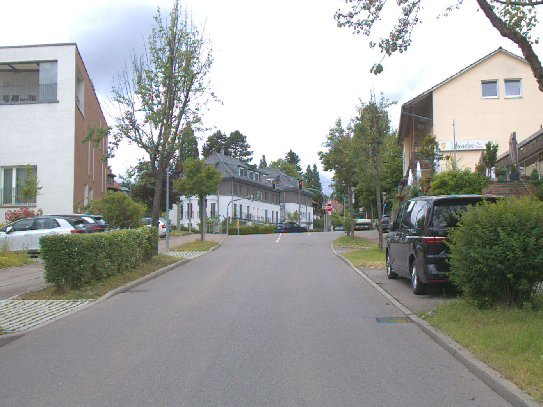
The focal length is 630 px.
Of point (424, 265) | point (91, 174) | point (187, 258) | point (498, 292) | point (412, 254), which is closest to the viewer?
point (498, 292)

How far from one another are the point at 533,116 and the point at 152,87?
26401 mm

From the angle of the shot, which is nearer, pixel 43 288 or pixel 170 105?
pixel 43 288

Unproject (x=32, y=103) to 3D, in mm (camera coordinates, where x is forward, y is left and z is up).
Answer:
(40937, 15132, 6058)

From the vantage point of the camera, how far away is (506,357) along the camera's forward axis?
615 cm

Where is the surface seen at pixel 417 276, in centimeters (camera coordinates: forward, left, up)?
(1255, -293, -141)

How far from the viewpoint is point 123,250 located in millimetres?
16928

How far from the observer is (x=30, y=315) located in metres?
10.8

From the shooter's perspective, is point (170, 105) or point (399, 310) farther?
point (170, 105)

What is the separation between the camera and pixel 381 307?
10.9m

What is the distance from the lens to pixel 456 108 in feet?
131

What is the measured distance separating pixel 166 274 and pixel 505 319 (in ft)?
40.0

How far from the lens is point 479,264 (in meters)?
8.69

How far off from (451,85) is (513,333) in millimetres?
35239

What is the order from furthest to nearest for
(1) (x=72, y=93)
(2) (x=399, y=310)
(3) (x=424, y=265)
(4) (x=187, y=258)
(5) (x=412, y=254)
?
(1) (x=72, y=93) > (4) (x=187, y=258) > (5) (x=412, y=254) > (3) (x=424, y=265) > (2) (x=399, y=310)

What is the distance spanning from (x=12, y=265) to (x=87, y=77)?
86.2ft

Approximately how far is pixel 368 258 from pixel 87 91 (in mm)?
30190

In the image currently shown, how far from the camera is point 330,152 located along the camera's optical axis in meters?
34.7

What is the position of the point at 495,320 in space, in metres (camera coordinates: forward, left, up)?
(7.84, -2.84, -1.42)

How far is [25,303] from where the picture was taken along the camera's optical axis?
12.3 meters

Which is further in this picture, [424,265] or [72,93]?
[72,93]

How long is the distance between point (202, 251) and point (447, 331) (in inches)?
884

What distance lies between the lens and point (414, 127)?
49085mm
